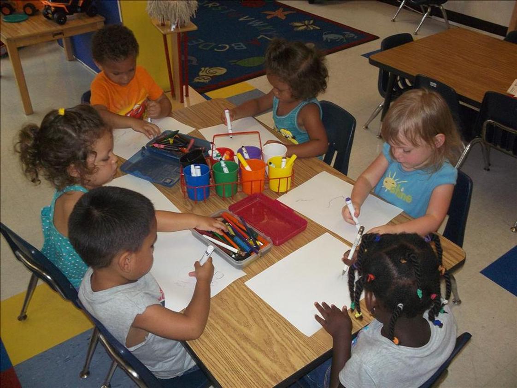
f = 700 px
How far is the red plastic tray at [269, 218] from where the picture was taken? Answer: Approx. 6.0 feet
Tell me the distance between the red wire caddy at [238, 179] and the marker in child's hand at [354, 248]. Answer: Approx. 1.3 feet
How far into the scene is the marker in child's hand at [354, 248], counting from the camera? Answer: Approx. 5.6 feet
